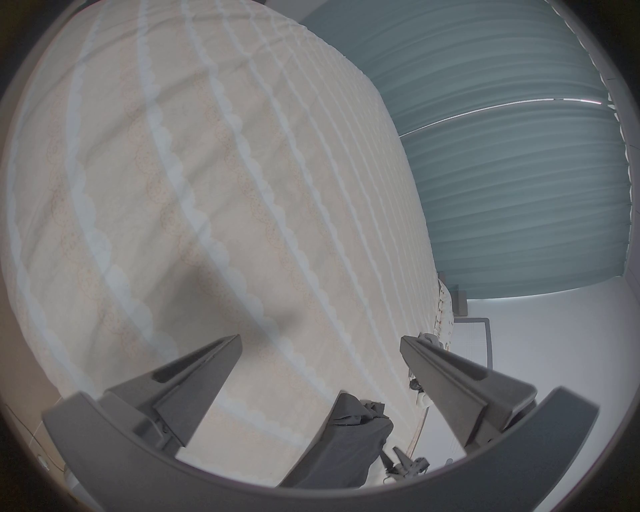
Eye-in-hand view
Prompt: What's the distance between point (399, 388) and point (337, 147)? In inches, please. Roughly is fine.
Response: roughly 26 in

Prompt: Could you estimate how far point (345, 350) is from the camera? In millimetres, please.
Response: roughly 244 mm

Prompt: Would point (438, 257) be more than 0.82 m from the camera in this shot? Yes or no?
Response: yes

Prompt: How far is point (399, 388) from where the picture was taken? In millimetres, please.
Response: roughly 427 mm

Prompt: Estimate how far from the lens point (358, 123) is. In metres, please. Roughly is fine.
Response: roughly 0.40 m

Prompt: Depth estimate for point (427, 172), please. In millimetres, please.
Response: roughly 1193 mm

